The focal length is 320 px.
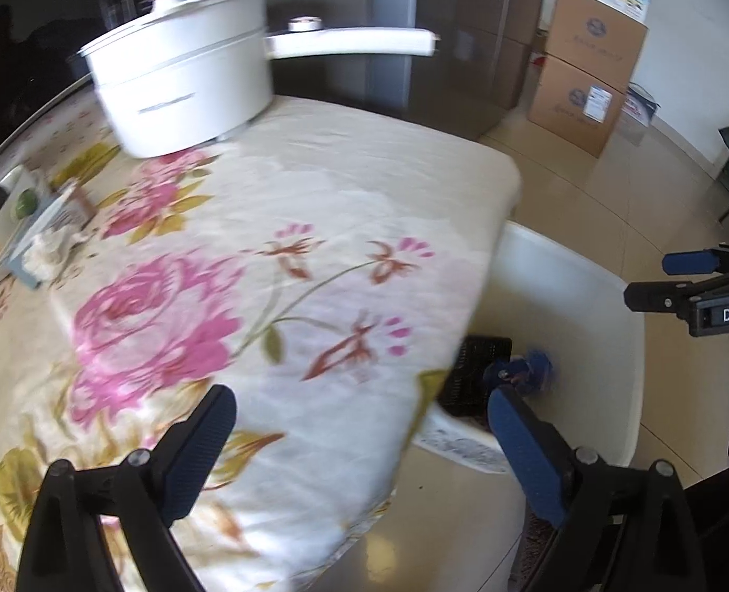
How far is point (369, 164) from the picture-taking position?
0.926 ft

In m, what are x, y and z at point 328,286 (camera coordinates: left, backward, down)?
(0.023, -0.207, -0.006)

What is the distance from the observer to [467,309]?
0.199 m

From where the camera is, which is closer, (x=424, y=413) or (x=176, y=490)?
(x=176, y=490)

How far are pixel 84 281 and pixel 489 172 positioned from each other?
1.292 feet

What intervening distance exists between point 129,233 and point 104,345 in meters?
0.115

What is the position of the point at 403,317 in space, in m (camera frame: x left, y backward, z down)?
(-0.024, -0.194, 0.013)

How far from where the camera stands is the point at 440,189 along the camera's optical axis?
263 millimetres

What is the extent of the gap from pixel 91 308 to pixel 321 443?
216 mm

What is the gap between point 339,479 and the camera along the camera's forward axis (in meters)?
0.143

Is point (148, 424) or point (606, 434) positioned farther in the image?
point (606, 434)

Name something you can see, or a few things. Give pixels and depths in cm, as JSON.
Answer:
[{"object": "floral tablecloth", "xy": [250, 295], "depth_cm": 20.3}]

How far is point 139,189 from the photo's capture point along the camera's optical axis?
0.898ft

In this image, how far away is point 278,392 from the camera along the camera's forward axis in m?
0.168

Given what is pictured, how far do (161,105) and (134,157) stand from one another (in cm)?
11.8

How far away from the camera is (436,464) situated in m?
0.419

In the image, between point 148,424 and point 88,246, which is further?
point 88,246

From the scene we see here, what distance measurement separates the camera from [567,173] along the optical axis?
0.812 metres
